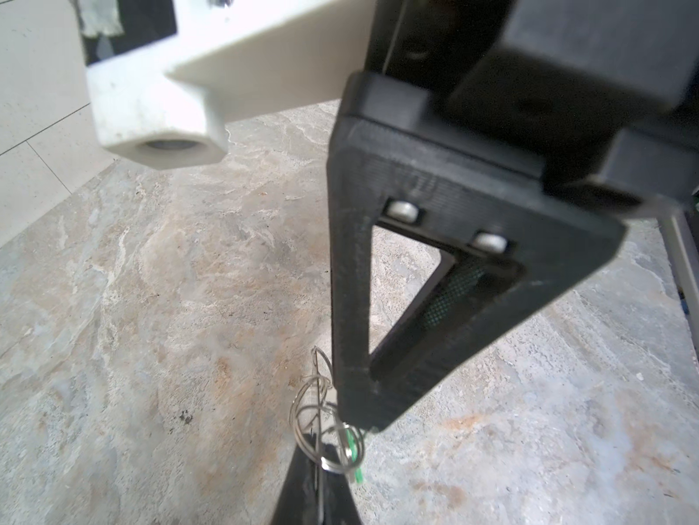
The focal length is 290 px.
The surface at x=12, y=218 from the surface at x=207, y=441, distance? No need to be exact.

They're about 18 inches apart.

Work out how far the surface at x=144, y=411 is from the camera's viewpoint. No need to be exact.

It's 8 inches away.

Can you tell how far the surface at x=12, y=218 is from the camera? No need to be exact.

Around 14 inches.

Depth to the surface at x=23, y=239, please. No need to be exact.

Maybe 13 inches.

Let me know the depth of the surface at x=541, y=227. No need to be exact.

It's roughly 3 inches from the lens.

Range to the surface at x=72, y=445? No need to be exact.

Around 7 inches.

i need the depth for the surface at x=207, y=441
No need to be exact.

Depth: 8 inches.

